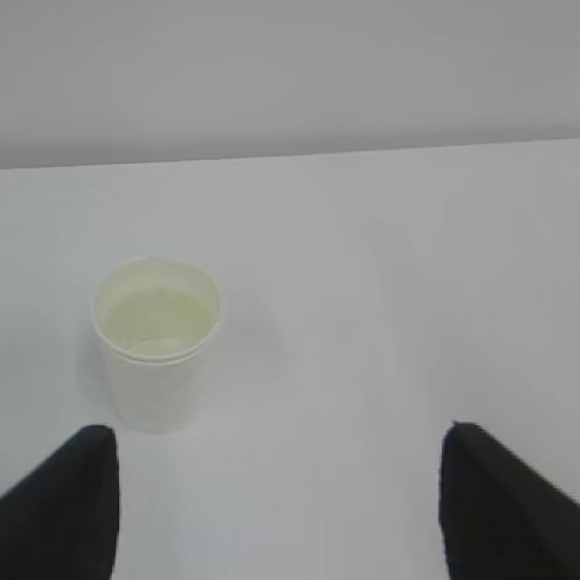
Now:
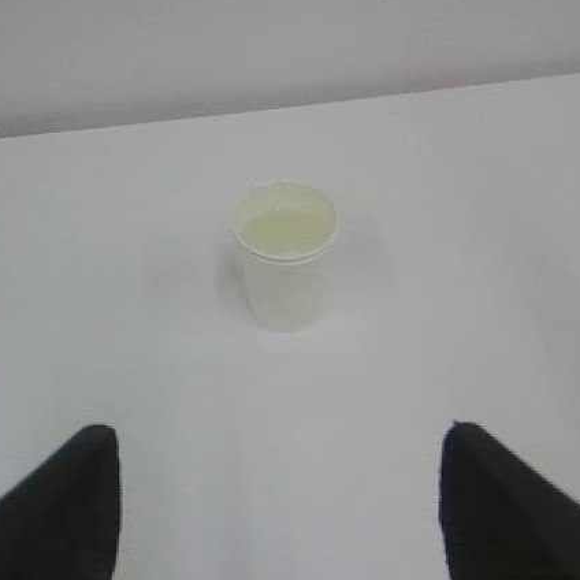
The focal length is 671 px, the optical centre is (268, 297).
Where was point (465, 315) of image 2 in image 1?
[366, 411]
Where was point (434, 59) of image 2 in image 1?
[329, 118]
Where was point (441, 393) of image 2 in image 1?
[340, 512]
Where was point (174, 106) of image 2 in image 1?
[39, 153]
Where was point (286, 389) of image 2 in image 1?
[156, 513]
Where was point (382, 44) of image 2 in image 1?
[275, 99]
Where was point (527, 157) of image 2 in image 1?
[426, 229]
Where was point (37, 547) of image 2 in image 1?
on the gripper
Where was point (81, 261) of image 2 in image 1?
out of view
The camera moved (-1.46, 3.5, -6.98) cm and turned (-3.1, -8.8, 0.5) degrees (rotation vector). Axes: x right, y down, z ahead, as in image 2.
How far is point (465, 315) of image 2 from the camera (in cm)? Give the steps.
Match in image 1: (366, 411)
Lens distortion: small
Corrected for the turn = (366, 411) rotated by (3.1, 8.8, -0.5) degrees = (474, 376)
Parallax in y = 376 - 315 = 61 px
Pixels from centre = 376 - 297 = 79 px
Depth = (focal length × move down - pixels from centre × move ahead) / parallax = (671 × 3.5 - 79 × (-6.98)) / 61 = (2348.5 - (-551.42)) / 61 = 2899.92 / 61 = 47.5 cm
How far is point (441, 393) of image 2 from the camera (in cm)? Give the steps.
Match in image 1: (340, 512)
Lens distortion: small
Corrected for the turn = (340, 512) rotated by (3.1, 8.8, -0.5) degrees = (447, 477)
Parallax in y = 477 - 393 = 84 px
Pixels from centre = 477 - 297 = 180 px
Depth = (focal length × move down - pixels from centre × move ahead) / parallax = (671 × 3.5 - 180 × (-6.98)) / 84 = (2348.5 - (-1256.4)) / 84 = 3604.9 / 84 = 42.9 cm
